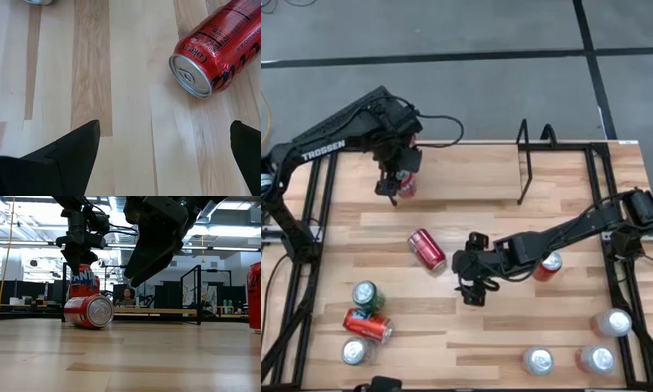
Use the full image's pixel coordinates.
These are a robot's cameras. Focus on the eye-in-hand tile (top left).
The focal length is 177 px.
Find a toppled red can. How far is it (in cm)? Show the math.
Position in the image: (229, 46)
Endpoints: (209, 15), (252, 58)
Size in the image = sqrt((252 - 209)**2 + (58 - 15)**2) = 61 px
Actual size ~ 5.5 cm
Depth = focal length * actual size / size in the image = 177 * 5.5 / 61 = 16.0 cm
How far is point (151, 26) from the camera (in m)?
0.225
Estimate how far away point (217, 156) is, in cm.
18.2
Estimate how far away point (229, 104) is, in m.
0.197
